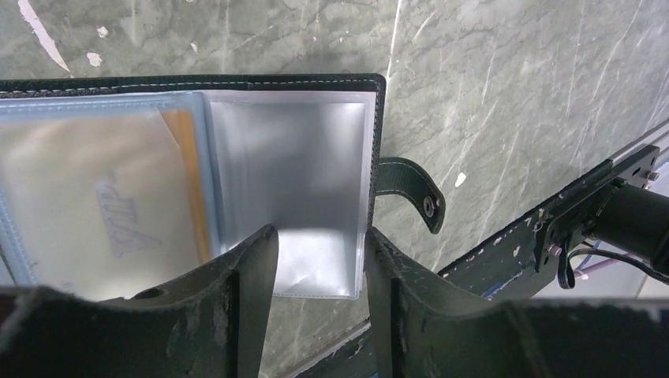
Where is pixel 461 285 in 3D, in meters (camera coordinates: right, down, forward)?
(0.108, 0.079, 0.285)

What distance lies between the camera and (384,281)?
9.5cm

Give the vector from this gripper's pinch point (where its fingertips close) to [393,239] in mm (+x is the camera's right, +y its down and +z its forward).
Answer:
(44, 14, 68)

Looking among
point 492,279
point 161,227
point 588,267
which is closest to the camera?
point 161,227

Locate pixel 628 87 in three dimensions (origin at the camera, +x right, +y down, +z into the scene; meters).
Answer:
(0.262, -0.092, 0.299)

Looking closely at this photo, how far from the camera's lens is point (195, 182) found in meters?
0.126

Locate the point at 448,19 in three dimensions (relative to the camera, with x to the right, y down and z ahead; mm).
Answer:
(58, -87, 170)

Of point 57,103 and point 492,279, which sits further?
point 492,279

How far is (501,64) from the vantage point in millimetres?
203

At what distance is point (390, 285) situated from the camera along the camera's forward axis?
87 mm

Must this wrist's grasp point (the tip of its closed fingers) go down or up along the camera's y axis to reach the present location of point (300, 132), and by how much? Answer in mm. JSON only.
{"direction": "up", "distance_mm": 40}

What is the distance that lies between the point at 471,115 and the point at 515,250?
0.166m

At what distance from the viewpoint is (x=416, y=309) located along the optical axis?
6.3 centimetres

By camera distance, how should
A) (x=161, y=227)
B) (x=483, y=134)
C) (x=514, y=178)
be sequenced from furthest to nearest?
(x=514, y=178), (x=483, y=134), (x=161, y=227)

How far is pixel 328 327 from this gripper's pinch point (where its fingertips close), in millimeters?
100

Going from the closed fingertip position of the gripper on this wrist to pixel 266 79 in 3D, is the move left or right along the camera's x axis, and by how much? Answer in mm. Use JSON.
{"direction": "left", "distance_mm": 19}

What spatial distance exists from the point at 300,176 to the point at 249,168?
0.020 metres

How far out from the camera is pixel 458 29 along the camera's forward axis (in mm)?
176

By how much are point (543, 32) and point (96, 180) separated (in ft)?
0.825

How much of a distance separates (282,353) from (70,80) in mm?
175

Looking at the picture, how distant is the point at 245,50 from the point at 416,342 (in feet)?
0.379

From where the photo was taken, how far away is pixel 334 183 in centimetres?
14.1

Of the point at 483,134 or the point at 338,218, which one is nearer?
the point at 338,218

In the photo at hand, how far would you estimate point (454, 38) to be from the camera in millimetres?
177

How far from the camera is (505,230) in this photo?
29.1cm

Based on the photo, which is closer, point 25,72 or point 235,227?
point 25,72

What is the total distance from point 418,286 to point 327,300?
135 mm
